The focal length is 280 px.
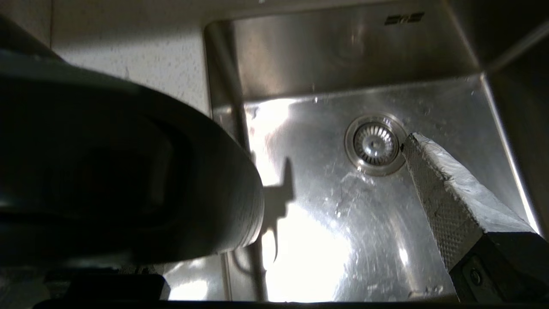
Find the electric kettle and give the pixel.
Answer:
(129, 171)

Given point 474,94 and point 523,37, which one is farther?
point 474,94

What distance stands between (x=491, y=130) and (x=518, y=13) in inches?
8.02

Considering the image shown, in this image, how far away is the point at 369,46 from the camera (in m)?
0.393

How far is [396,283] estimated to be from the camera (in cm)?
45.4

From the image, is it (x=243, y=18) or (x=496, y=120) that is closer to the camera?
(x=243, y=18)

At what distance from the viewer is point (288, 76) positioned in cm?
45.1

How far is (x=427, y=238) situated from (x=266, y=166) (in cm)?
30.3

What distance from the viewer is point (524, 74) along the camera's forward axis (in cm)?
44.3

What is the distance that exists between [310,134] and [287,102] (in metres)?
0.075

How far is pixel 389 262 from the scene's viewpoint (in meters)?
0.464

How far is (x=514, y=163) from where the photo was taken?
0.481 metres

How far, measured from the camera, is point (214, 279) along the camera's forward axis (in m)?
0.263

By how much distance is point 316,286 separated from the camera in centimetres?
45.2

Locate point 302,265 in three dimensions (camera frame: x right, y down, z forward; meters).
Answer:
(0.045, 0.178, 0.461)

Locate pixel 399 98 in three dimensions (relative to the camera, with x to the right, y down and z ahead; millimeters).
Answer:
(237, -112, 529)

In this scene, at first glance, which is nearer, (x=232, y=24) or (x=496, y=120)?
(x=232, y=24)

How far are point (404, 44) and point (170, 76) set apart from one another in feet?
1.067
